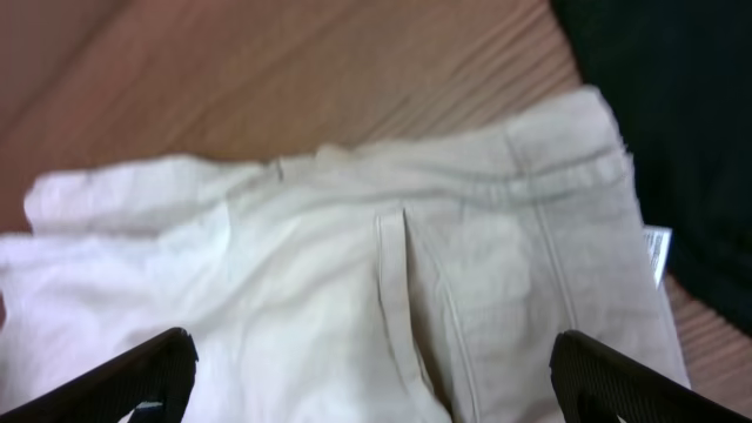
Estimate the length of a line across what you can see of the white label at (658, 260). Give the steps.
True size ≈ 3.0 cm
Edge pixels: (658, 227), (658, 284)
Size in pixels = 284 - 227 = 57 px
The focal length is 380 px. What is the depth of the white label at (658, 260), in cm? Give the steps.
Depth = focal length · true size / size in pixels = 380 · 3.0 / 57 = 20.0 cm
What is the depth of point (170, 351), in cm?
8.4
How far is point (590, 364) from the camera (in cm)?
7.9
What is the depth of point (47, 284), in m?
0.36
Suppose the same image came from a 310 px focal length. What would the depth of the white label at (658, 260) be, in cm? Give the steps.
Depth = focal length · true size / size in pixels = 310 · 3.0 / 57 = 16.3 cm
